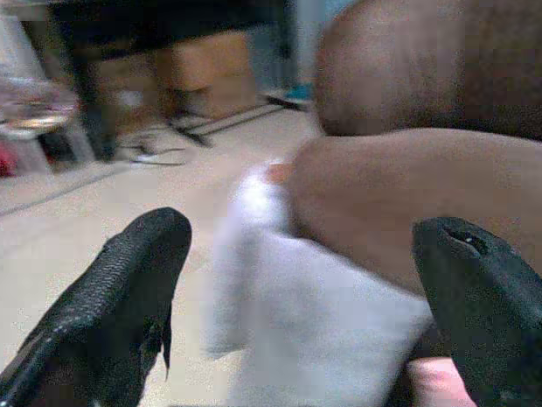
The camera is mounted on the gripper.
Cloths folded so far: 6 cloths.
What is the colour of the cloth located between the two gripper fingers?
The cloth is white to pale grey.
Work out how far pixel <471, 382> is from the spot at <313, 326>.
16.9 in
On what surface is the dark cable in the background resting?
On the floor.
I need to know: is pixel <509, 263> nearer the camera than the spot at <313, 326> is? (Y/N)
Y
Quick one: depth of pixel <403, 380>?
18.6 in
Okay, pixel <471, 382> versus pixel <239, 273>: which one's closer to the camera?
pixel <471, 382>
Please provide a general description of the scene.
The photo shows a blurred indoor space with a light floor, viewed between two black gripper fingers. A pale cloth lies in the centre, beside large, rounded brown forms on the right. Brown boxes, a dark cable and a cluttered stand are visible in the background.
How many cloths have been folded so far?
So far, 6 cloths have been folded.
